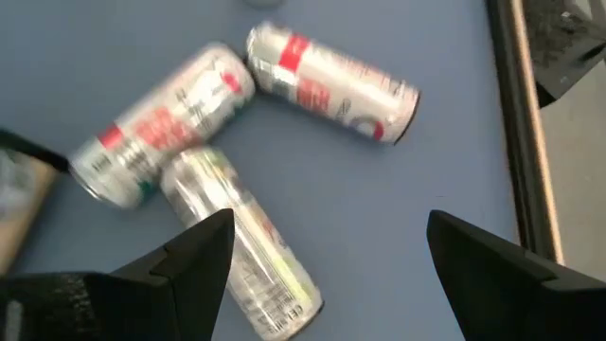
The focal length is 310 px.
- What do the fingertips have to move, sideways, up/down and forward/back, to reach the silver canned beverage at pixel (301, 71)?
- left: 2cm, then up: 4cm, then forward: 17cm
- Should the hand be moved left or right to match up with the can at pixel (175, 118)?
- left
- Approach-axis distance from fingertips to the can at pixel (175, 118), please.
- 14cm
